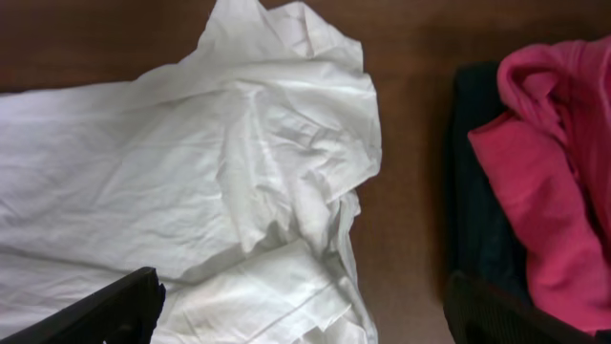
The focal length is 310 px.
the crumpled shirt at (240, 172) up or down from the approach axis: down
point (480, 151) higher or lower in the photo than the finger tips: higher
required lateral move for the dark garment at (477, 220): right
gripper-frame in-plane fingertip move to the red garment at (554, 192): 182 millimeters right, then 35 millimeters down
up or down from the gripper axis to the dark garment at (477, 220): down
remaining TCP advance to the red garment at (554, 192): 126 millimeters
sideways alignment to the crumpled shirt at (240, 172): 67 millimeters left
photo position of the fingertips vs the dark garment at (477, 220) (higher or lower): lower
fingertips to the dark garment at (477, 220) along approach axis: 141 millimeters
